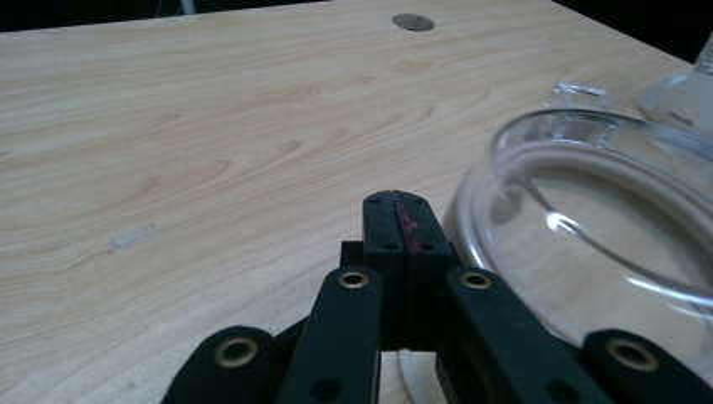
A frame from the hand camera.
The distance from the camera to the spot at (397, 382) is 15.3 centimeters.
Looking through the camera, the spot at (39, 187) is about 20.5 centimeters away.
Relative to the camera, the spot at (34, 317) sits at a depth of 15.7 centimeters.
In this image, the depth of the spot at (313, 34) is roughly 36.9 centimeters.
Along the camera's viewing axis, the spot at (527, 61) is 37.4 centimeters out.
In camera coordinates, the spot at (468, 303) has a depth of 6.6 centimeters.
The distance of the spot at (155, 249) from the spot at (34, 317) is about 5.3 centimeters.
